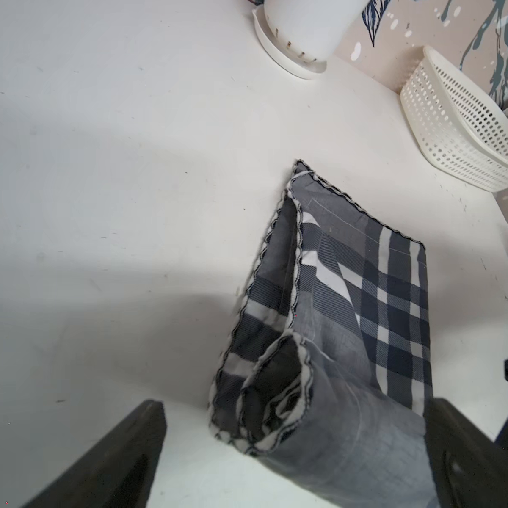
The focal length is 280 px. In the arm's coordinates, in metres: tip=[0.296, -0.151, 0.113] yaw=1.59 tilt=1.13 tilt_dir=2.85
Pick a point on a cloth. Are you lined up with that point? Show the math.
Cloth: at (313, 300)
Spot straight below the gripper: (203, 424)
Offset right in the image ≈ 0.068 m
Offset up in the image ≈ 0.080 m
Image right, in the arm's axes = (cos(yaw), sin(yaw)) = (cos(1.59), sin(1.59)) = (-0.019, 1.000)
Image up, in the arm's axes = (-sin(yaw), cos(yaw)) = (-1.000, -0.019)
Move = offset right · image right + offset up · image up = 0.068 · (-0.019, 1.000) + 0.080 · (-1.000, -0.019) = (-0.081, 0.066) m
Goal = tip + move = (0.296, -0.151) + (-0.081, 0.066) = (0.215, -0.085) m
Length of the move = √((-0.081)² + 0.066²) = 0.104 m
Lined up (within 0.02 m)? 0.104 ≥ 0.02, so no
